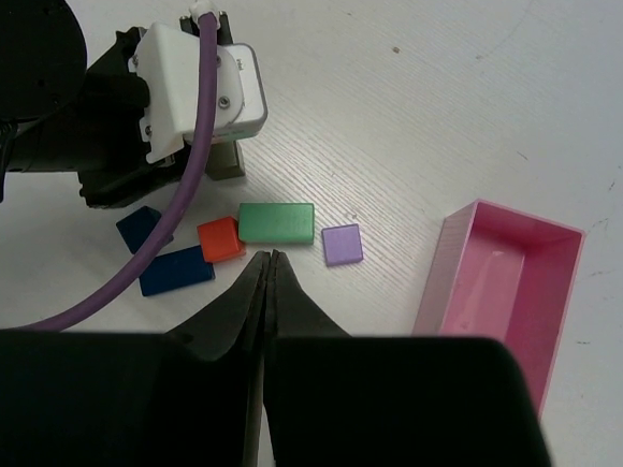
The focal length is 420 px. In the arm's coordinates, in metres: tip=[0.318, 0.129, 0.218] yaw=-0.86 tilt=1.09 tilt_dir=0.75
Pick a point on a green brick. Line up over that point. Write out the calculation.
Green brick: at (263, 222)
Where the gripper would land: (295, 284)
Gap right in the image ≈ -0.024 m
Gap up in the image ≈ 0.047 m
Image right, in the arm's axes = (cos(yaw), sin(yaw)) = (cos(-0.86), sin(-0.86)) = (0.652, -0.758)
Image up, in the arm's axes = (-sin(yaw), cos(yaw)) = (0.758, 0.652)
Move = gap right * image right + gap up * image up = -0.024 * (0.652, -0.758) + 0.047 * (0.758, 0.652) = (0.020, 0.049) m
Goal = tip + move = (0.318, 0.129) + (0.020, 0.049) = (0.338, 0.178) m
Distance to move = sqrt(0.020^2 + 0.049^2) = 0.053 m
Already lined up (within 0.02 m)? 0.053 >= 0.02, so no
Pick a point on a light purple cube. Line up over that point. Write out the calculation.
Light purple cube: at (343, 246)
Where the gripper would land: (295, 284)
Gap right in the image ≈ 0.039 m
Gap up in the image ≈ 0.030 m
Image right, in the arm's axes = (cos(yaw), sin(yaw)) = (cos(-0.86), sin(-0.86)) = (0.652, -0.758)
Image up, in the arm's axes = (-sin(yaw), cos(yaw)) = (0.758, 0.652)
Move = gap right * image right + gap up * image up = 0.039 * (0.652, -0.758) + 0.030 * (0.758, 0.652) = (0.048, -0.010) m
Goal = tip + move = (0.318, 0.129) + (0.048, -0.010) = (0.366, 0.119) m
Distance to move = sqrt(0.048^2 + (-0.010)^2) = 0.049 m
Already lined up (within 0.02 m)? 0.049 >= 0.02, so no
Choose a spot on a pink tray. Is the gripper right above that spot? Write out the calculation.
Pink tray: at (505, 265)
Where the gripper would land: (295, 284)
Gap right in the image ≈ 0.172 m
Gap up in the image ≈ 0.016 m
Image right, in the arm's axes = (cos(yaw), sin(yaw)) = (cos(-0.86), sin(-0.86)) = (0.652, -0.758)
Image up, in the arm's axes = (-sin(yaw), cos(yaw)) = (0.758, 0.652)
Move = gap right * image right + gap up * image up = 0.172 * (0.652, -0.758) + 0.016 * (0.758, 0.652) = (0.124, -0.120) m
Goal = tip + move = (0.318, 0.129) + (0.124, -0.120) = (0.442, 0.009) m
Distance to move = sqrt(0.124^2 + (-0.120)^2) = 0.173 m
Lined up (within 0.02 m)? 0.173 >= 0.02, so no
